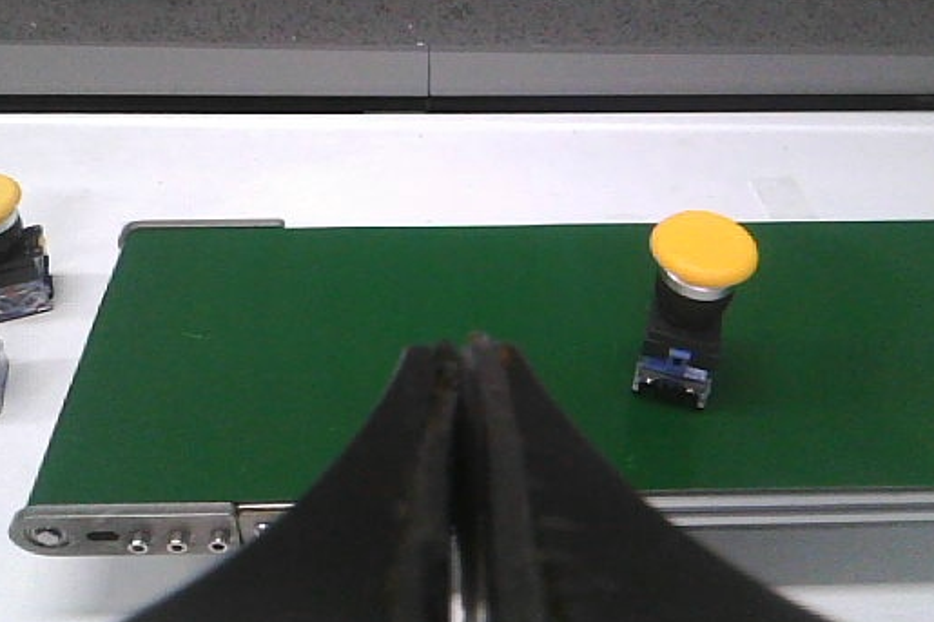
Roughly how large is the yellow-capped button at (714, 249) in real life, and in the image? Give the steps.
Real size ≈ 3.9 cm
Edge pixels: (651, 249), (757, 249)
Apparent size = 757 - 651 = 106 px
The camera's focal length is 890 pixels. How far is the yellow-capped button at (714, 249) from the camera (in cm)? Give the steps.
Depth = focal length × real size / apparent size = 890 × 3.9 / 106 = 32.7 cm
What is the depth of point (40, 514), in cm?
31.9
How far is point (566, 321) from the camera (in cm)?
39.6
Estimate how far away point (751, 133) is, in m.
0.626
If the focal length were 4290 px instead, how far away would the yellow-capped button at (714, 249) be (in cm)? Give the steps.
Depth = focal length × real size / apparent size = 4290 × 3.9 / 106 = 157.8 cm
